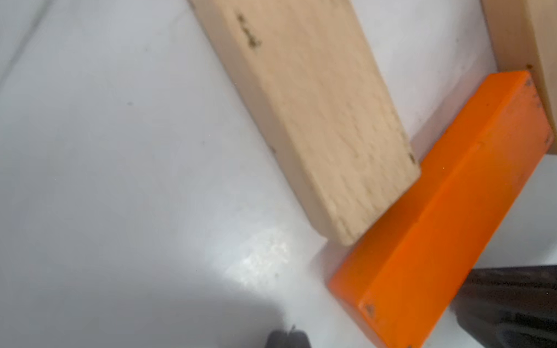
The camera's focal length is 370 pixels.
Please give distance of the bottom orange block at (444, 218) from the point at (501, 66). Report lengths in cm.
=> About 5.8 cm.
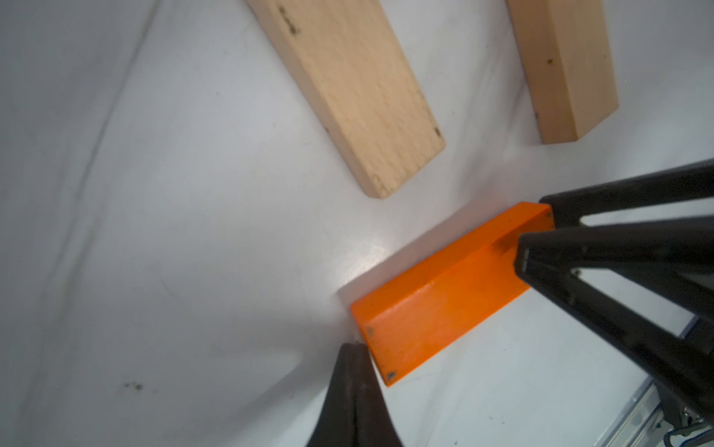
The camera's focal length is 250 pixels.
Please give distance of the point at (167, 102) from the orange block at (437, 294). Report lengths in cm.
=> About 10.1 cm.
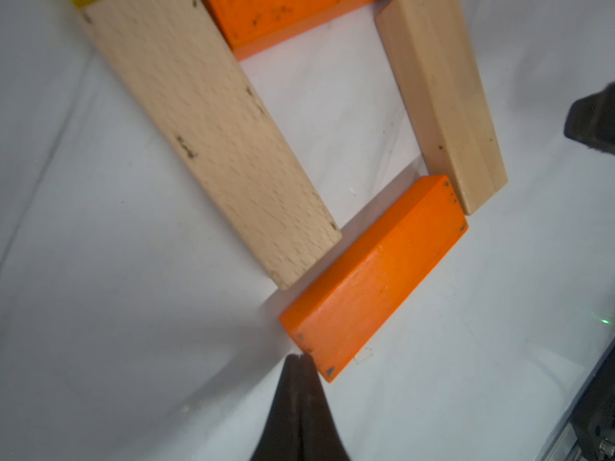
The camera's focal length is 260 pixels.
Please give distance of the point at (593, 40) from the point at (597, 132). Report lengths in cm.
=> About 10.4 cm.
